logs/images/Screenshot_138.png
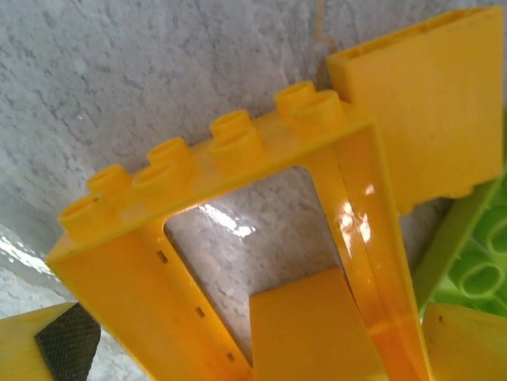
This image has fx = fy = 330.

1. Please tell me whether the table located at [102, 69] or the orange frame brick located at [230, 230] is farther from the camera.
the orange frame brick
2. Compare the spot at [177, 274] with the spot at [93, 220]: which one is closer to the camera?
the spot at [93, 220]
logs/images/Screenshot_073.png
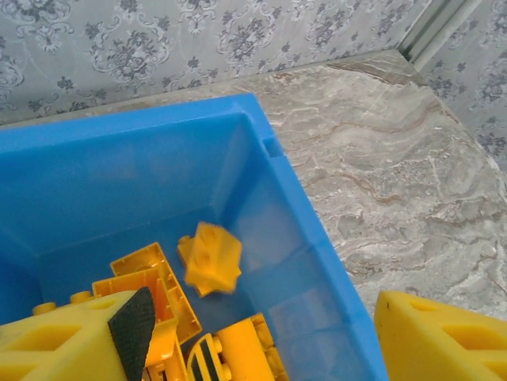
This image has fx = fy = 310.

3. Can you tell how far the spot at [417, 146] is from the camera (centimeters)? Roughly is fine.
36 cm
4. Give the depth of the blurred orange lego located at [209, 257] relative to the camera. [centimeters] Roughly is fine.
21 cm
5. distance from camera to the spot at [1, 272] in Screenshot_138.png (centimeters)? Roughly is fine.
10 cm
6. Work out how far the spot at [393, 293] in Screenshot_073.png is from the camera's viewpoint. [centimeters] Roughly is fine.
8 cm
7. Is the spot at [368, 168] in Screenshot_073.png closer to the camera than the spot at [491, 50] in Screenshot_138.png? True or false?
false
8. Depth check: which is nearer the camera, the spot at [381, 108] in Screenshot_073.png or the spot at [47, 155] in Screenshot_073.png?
the spot at [47, 155] in Screenshot_073.png
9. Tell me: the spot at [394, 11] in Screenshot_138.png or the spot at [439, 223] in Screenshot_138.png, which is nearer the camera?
the spot at [394, 11] in Screenshot_138.png
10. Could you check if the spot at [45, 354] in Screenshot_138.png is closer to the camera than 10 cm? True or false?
true
